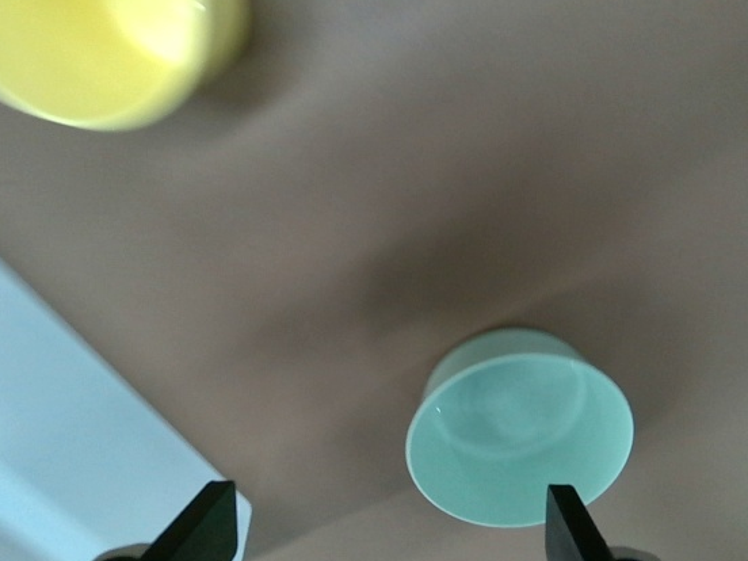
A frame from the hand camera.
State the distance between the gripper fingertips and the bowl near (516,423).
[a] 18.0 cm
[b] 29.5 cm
a
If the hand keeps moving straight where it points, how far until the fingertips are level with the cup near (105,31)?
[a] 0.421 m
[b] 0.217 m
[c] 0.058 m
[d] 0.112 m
c
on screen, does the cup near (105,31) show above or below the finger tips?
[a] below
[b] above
b
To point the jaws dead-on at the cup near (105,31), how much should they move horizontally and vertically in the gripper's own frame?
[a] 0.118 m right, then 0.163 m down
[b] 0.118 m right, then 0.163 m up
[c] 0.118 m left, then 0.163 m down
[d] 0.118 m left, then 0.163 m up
d
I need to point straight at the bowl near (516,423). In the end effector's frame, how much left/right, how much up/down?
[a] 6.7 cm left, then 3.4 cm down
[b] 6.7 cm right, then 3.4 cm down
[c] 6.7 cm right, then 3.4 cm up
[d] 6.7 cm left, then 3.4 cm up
b
